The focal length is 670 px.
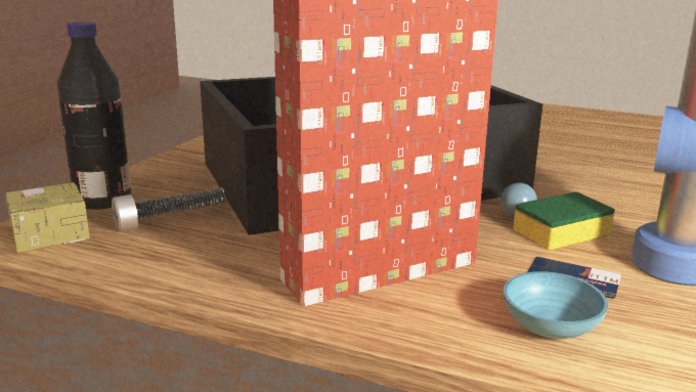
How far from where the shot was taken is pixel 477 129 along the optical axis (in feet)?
2.042

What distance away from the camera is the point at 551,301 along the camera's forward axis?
59.7 cm

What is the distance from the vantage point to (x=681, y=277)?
0.635 m

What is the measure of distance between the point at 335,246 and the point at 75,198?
308 mm

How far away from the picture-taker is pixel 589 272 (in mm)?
662

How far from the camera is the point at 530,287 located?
60.1 cm

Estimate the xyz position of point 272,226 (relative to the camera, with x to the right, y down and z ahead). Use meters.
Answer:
(-0.084, 0.034, 0.747)

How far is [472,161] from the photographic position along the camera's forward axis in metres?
0.633

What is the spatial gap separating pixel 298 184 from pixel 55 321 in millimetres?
2040

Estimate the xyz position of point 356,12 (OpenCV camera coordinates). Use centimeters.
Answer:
(0.7, -14.6, 52.6)

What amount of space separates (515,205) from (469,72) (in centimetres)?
22.7

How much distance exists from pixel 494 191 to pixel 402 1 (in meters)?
0.371

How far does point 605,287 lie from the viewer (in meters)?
0.635

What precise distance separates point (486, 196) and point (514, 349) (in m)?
0.331

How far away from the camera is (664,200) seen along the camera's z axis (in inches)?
25.41

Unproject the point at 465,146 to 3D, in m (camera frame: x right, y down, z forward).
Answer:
(0.111, -0.046, 0.623)

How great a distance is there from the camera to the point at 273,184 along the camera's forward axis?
28.71 inches
